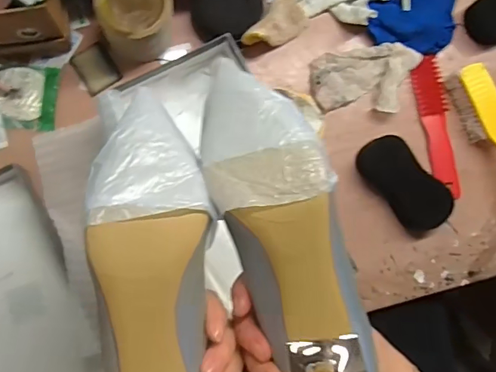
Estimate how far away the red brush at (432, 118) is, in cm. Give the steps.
Opposite edges: (423, 57), (455, 199)
Real size across the line of sight ≈ 19.2 cm
Apparent size = √((455 - 423)² + (199 - 57)²) = 146 px
Focal length ≈ 450 px
Distance = focal length · real size / apparent size = 450 · 19.2 / 146 = 59.2 cm
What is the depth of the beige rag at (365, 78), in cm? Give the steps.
Opposite edges: (310, 63), (420, 62)
Real size across the line of sight ≈ 14.3 cm
Apparent size = √((420 - 310)² + (63 - 62)²) = 110 px
Distance = focal length · real size / apparent size = 450 · 14.3 / 110 = 58.5 cm
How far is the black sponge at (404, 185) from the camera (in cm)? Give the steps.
Opposite edges: (368, 142), (441, 225)
Real size across the line of sight ≈ 13.9 cm
Apparent size = √((441 - 368)² + (225 - 142)²) = 111 px
Distance = focal length · real size / apparent size = 450 · 13.9 / 111 = 56.4 cm
